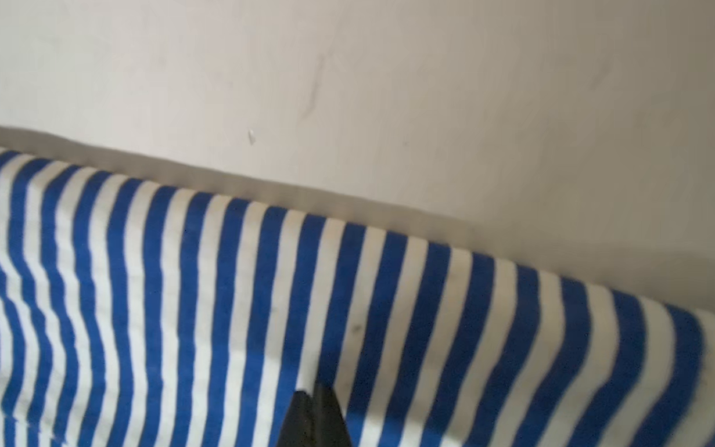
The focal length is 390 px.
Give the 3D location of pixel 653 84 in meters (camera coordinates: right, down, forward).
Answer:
(0.057, -0.026, 0.083)

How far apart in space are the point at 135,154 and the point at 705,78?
0.126m

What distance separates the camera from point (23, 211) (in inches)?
3.60

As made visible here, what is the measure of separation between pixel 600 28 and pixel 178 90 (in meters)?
0.092

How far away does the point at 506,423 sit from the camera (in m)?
0.097

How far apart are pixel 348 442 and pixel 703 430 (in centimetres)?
6.9

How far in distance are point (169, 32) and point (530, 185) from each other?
89mm

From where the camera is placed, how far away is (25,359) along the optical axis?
0.367 feet

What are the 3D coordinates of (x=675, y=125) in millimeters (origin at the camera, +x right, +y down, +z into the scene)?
(62, -19, 85)

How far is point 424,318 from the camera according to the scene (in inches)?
3.69

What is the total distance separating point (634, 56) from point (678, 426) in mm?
69

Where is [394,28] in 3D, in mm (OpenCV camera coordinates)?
(8, -40, 82)

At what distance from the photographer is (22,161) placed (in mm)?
93

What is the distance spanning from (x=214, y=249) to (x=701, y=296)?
0.108m

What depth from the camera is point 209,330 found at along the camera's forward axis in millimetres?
100

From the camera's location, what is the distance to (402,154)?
9.0cm

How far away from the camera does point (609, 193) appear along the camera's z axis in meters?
0.089

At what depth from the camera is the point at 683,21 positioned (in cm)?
7.9
